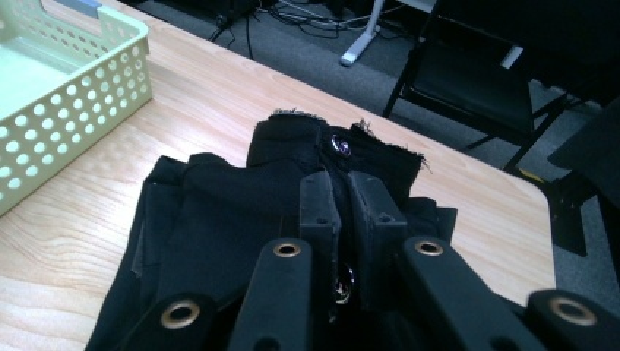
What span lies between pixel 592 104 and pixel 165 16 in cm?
253.8

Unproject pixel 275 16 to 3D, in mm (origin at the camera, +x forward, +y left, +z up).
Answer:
(1846, 197, 924)

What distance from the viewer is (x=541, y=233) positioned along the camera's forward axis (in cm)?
36.3

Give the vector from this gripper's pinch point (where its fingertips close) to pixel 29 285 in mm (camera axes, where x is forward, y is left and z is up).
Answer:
(123, 217, -76)

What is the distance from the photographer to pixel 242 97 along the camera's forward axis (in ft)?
1.33

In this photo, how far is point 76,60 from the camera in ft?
1.24

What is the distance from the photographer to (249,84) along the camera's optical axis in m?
0.42

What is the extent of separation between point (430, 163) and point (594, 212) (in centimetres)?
143.0

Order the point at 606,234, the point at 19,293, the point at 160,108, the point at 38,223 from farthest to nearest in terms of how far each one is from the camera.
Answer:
the point at 606,234 → the point at 160,108 → the point at 38,223 → the point at 19,293

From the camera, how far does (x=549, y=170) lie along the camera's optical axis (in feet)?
4.89

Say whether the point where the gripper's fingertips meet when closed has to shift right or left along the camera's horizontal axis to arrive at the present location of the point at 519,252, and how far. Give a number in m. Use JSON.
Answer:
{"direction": "right", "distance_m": 0.219}

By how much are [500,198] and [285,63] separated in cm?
138.5

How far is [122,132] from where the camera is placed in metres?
0.34

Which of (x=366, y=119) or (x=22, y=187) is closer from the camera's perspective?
(x=22, y=187)

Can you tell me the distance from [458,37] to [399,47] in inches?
13.05

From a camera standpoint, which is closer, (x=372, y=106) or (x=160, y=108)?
(x=160, y=108)

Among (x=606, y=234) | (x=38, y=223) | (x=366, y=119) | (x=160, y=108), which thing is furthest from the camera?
(x=606, y=234)

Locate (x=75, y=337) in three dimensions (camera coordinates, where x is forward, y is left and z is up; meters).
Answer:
(0.222, 0.165, -0.114)

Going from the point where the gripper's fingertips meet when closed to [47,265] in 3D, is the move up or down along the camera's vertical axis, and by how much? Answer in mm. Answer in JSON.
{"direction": "down", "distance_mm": 64}

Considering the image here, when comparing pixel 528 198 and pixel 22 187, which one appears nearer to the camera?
pixel 22 187

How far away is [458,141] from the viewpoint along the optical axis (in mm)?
1479

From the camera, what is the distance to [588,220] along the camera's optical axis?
1307mm

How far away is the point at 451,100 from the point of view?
940mm

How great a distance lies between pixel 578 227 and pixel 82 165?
1597 mm

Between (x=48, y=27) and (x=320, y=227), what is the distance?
0.45 meters

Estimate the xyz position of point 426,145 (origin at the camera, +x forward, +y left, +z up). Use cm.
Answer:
(41.6, -15.3, 3.9)

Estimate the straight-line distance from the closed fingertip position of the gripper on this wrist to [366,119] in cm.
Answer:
33.0
